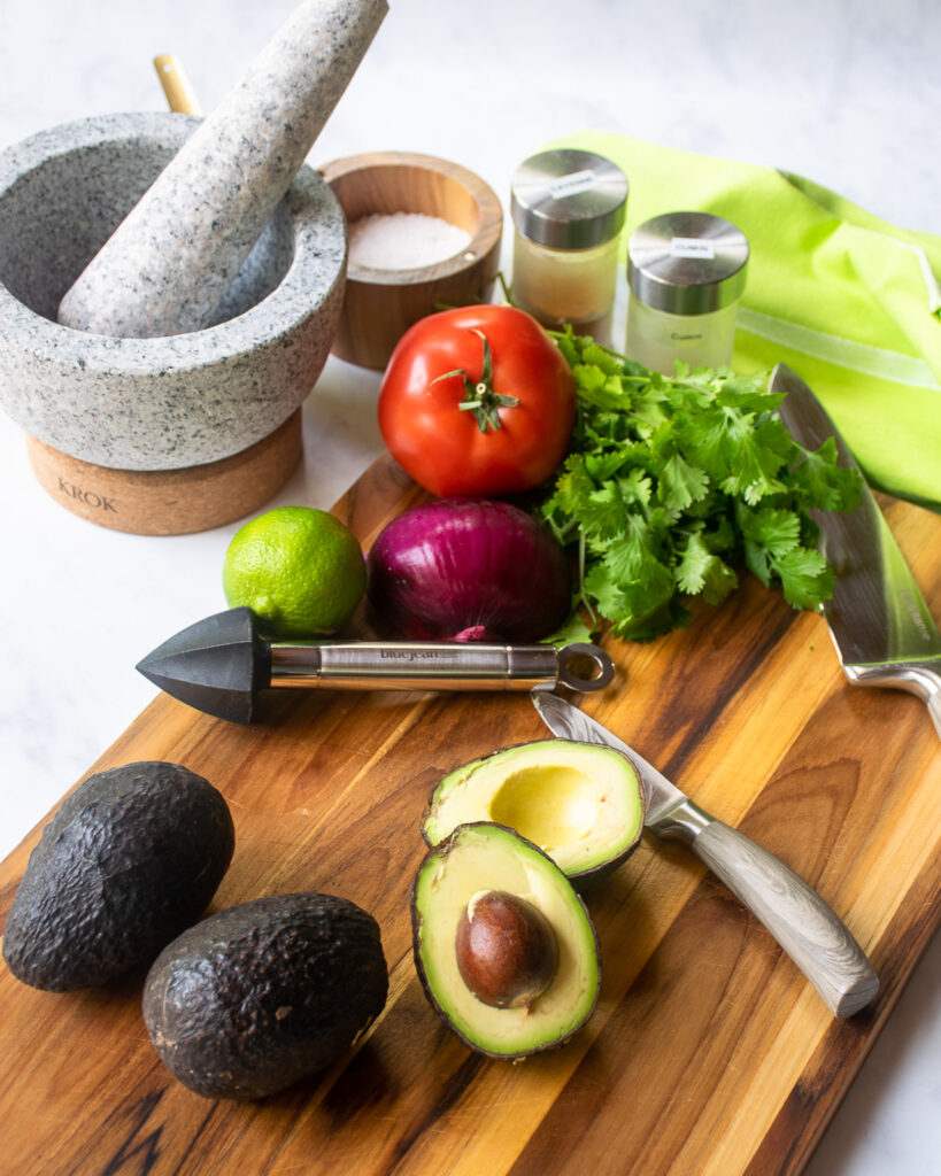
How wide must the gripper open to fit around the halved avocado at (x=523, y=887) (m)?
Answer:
0.065
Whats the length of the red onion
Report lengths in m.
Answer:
0.091
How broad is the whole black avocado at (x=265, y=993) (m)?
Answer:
0.066
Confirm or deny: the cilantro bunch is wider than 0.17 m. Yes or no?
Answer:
no
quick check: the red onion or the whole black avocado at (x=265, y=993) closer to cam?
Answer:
whole black avocado
